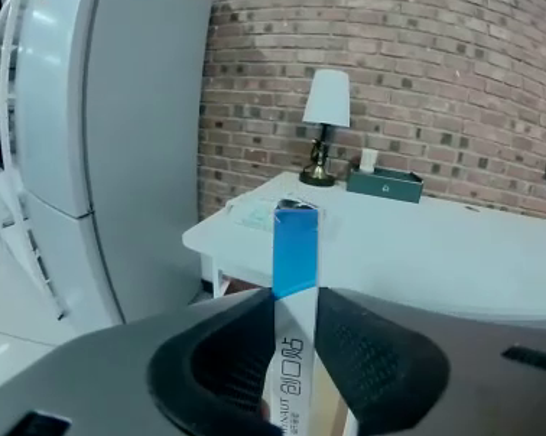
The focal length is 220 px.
What depth would a depth sensor at the camera report for point (188,292)? I need it in cm. -> 114.1
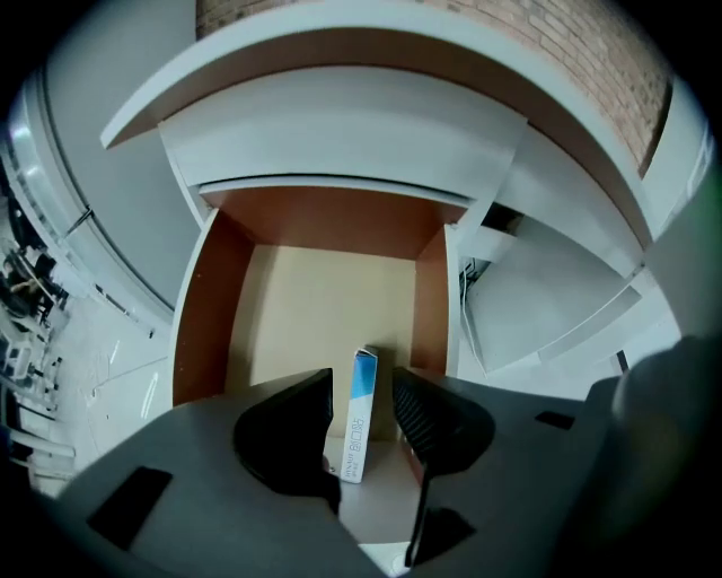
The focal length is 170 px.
What depth would a depth sensor at the camera report for point (210,373)? I need it in cm. -> 16.2
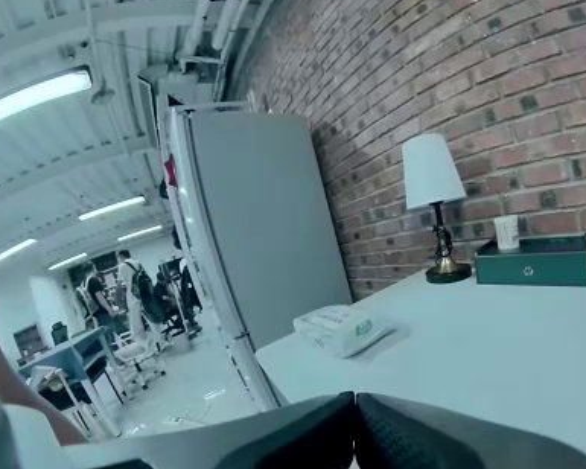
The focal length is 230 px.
What depth would a depth sensor at the camera report for point (518,108)? I need it in cm. -> 37.6
